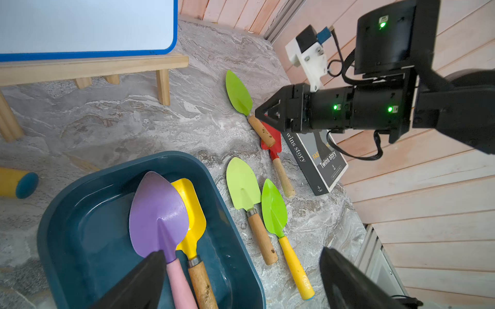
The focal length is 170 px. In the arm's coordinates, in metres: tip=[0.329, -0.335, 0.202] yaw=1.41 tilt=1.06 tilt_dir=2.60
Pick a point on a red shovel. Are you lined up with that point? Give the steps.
Red shovel: at (275, 148)
Spot straight below the gripper: (166, 255)
Offset right in the picture ≈ 0.220 m
Offset up in the picture ≈ 0.222 m
Picture right, in the arm's axes = (cos(yaw), sin(yaw)) = (cos(1.41), sin(1.41)) = (0.160, 0.987)
Picture up, in the arm's axes = (-sin(yaw), cos(yaw)) = (-0.987, 0.160)
Move = offset right · picture right + offset up · picture up = 0.220 · (0.160, 0.987) + 0.222 · (-0.987, 0.160) = (-0.184, 0.253) m
Goal = tip + move = (0.329, -0.335) + (-0.184, 0.253) = (0.145, -0.082) m
Distance to move = √((-0.184)² + 0.253²) = 0.313 m
Lined up (within 0.02 m)? 0.313 ≥ 0.02, so no
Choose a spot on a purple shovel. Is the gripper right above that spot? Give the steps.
Purple shovel: at (158, 219)
Spot straight below the gripper: (166, 255)
Offset right in the picture ≈ -0.022 m
Offset up in the picture ≈ 0.039 m
Picture right, in the arm's axes = (cos(yaw), sin(yaw)) = (cos(1.41), sin(1.41)) = (0.160, 0.987)
Picture up, in the arm's axes = (-sin(yaw), cos(yaw)) = (-0.987, 0.160)
Move = offset right · picture right + offset up · picture up = -0.022 · (0.160, 0.987) + 0.039 · (-0.987, 0.160) = (-0.042, -0.015) m
Goal = tip + move = (0.329, -0.335) + (-0.042, -0.015) = (0.287, -0.350) m
Distance to move = √((-0.042)² + (-0.015)²) = 0.045 m
Lined up (within 0.02 m)? 0.045 ≥ 0.02, so no
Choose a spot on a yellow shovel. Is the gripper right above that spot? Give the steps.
Yellow shovel: at (201, 285)
Spot straight below the gripper: (166, 255)
Offset right in the picture ≈ 0.045 m
Offset up in the picture ≈ -0.033 m
Picture right, in the arm's axes = (cos(yaw), sin(yaw)) = (cos(1.41), sin(1.41)) = (0.160, 0.987)
Picture up, in the arm's axes = (-sin(yaw), cos(yaw)) = (-0.987, 0.160)
Move = offset right · picture right + offset up · picture up = 0.045 · (0.160, 0.987) + (-0.033) · (-0.987, 0.160) = (0.040, 0.039) m
Goal = tip + move = (0.329, -0.335) + (0.040, 0.039) = (0.369, -0.296) m
Distance to move = √(0.040² + 0.039²) = 0.056 m
Lined up (within 0.02 m)? 0.056 ≥ 0.02, so no
